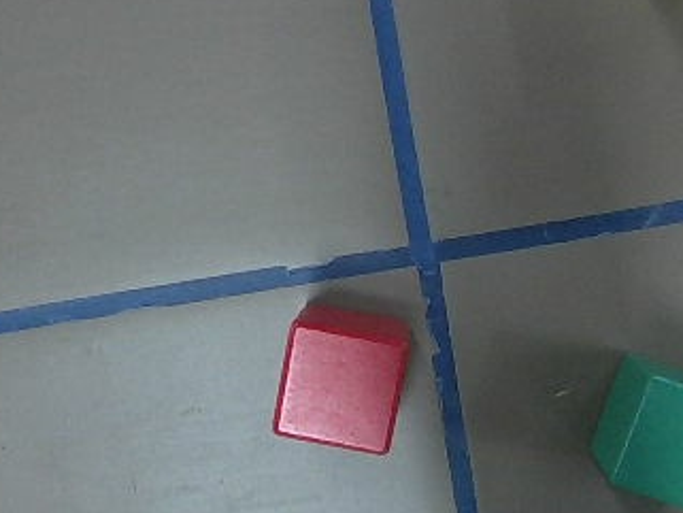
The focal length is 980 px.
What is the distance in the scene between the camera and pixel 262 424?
1.503ft

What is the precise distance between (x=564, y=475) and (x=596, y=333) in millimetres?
69

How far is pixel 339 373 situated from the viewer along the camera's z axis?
0.40m

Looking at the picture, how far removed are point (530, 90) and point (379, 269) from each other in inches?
4.11

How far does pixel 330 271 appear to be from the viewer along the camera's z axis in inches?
17.66

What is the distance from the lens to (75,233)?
1.487 feet

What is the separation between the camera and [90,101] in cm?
44.6

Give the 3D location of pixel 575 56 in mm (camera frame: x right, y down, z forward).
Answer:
(103, -88, 431)

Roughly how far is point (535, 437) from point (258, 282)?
0.480ft

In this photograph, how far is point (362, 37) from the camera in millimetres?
436

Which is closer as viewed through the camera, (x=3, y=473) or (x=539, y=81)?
(x=539, y=81)

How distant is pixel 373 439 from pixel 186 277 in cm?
11.9

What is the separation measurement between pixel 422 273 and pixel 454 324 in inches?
1.09

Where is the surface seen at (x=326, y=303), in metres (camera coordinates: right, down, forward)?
(-0.007, 0.021, 0.450)

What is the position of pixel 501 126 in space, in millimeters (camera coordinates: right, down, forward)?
(71, -58, 436)

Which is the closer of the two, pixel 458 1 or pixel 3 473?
pixel 458 1

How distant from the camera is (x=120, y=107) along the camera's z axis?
44.6 centimetres

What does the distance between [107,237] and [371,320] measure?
0.13 metres

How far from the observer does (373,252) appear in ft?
1.47

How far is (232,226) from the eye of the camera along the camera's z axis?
44.9 centimetres

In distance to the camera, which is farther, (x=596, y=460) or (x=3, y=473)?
(x=3, y=473)
